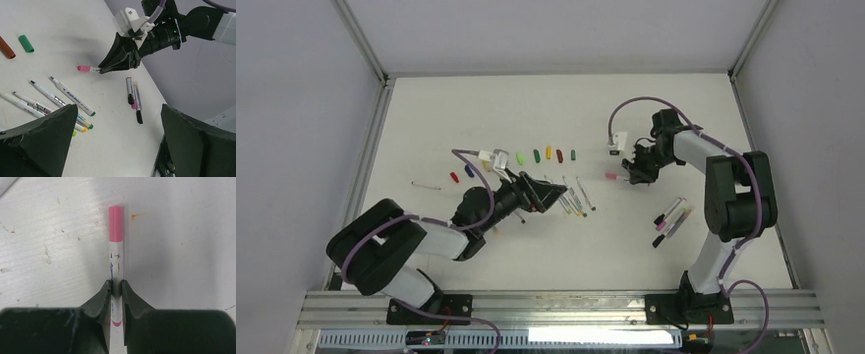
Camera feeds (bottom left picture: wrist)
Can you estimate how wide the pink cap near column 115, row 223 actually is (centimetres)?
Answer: Around 1.3 centimetres.
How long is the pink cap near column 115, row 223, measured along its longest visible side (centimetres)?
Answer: Around 3.0 centimetres.
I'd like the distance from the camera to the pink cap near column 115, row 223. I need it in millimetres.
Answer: Around 123 millimetres.
